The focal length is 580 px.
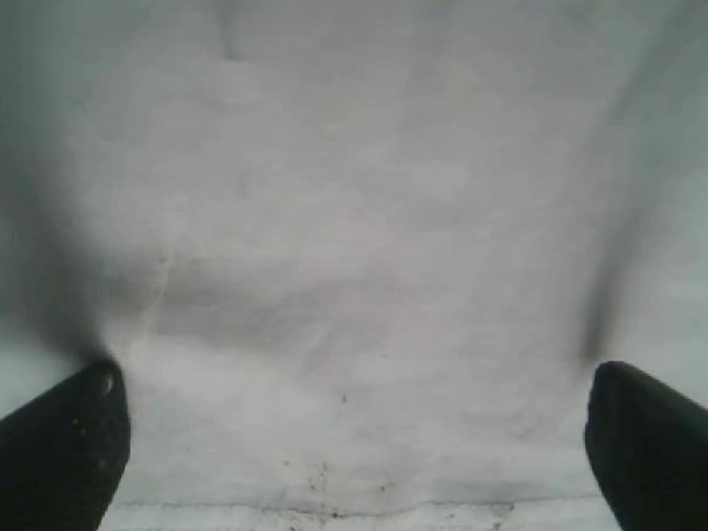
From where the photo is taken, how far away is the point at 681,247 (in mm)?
122

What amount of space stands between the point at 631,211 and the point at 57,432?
111 mm

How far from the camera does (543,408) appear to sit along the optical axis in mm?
136

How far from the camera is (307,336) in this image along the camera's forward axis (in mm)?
122

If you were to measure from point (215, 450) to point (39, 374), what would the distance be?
0.130 ft

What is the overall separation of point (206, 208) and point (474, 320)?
59 mm

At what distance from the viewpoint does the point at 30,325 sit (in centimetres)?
11.5

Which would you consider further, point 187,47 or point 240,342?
point 240,342

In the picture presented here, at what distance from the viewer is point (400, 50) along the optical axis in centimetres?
10.0

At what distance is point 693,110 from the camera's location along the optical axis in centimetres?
11.0

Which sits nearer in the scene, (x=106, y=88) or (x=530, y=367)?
(x=106, y=88)

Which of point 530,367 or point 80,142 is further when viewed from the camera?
point 530,367

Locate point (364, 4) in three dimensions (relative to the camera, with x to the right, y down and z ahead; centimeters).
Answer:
(0.2, -4.4, 9.7)

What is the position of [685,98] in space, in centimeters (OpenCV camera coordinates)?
(6.2, -3.1, 10.9)

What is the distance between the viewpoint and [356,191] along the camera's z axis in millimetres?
110

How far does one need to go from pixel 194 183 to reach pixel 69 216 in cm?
2.3

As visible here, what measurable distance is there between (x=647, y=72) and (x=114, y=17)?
0.093m

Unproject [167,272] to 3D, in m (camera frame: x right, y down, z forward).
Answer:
(-0.036, 0.001, 0.113)

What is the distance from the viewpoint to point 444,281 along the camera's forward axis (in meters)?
0.120

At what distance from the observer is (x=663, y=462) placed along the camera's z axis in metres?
0.096

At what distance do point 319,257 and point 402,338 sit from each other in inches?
1.02
